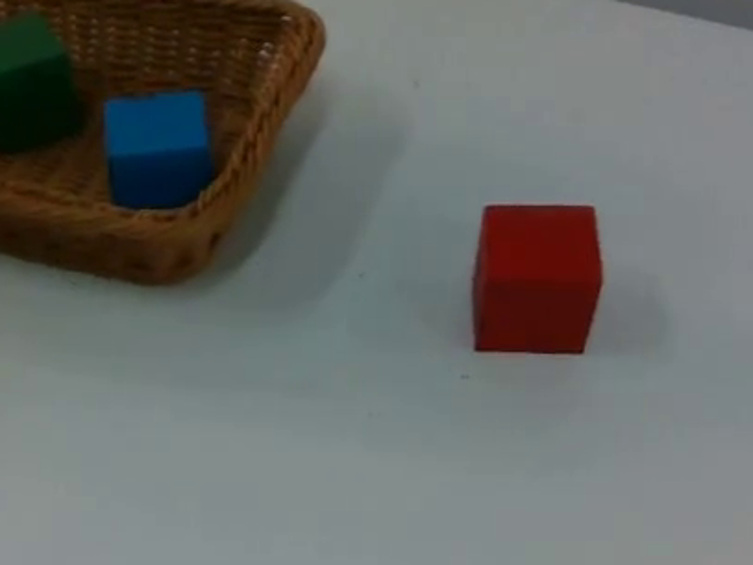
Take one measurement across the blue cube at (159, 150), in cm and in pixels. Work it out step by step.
Physical size ≈ 4.8 cm
Edges: (108, 157), (209, 145)
Apparent size = √((209 - 108)² + (157 - 145)²) = 102 px
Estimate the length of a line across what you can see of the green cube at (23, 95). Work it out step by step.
Physical size ≈ 6.8 cm
Edges: (2, 21), (38, 146)
Apparent size = √((38 - 2)² + (146 - 21)²) = 130 px
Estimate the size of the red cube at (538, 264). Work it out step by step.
Physical size ≈ 6.6 cm
Edges: (538, 206), (538, 352)
Apparent size = 352 - 206 = 146 px
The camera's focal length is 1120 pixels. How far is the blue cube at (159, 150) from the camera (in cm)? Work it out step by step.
Depth = focal length × physical size / apparent size = 1120 × 4.8 / 102 = 52.7 cm
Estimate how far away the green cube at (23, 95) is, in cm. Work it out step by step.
Depth = focal length × physical size / apparent size = 1120 × 6.8 / 130 = 58.6 cm
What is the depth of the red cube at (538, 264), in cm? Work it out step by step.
Depth = focal length × physical size / apparent size = 1120 × 6.6 / 146 = 50.6 cm
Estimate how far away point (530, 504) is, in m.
0.47
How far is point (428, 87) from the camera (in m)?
0.66
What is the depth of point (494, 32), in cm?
69.5
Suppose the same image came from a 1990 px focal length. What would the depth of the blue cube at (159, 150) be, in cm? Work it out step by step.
Depth = focal length × physical size / apparent size = 1990 × 4.8 / 102 = 93.6 cm
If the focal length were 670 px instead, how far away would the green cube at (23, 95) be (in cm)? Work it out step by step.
Depth = focal length × physical size / apparent size = 670 × 6.8 / 130 = 35.0 cm
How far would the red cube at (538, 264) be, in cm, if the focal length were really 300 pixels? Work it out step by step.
Depth = focal length × physical size / apparent size = 300 × 6.6 / 146 = 13.6 cm
